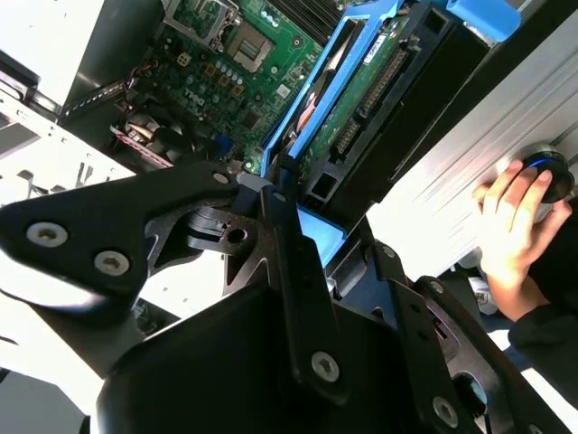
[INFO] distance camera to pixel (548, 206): 0.455m
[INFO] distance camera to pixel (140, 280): 0.069m
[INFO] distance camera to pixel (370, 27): 0.139m
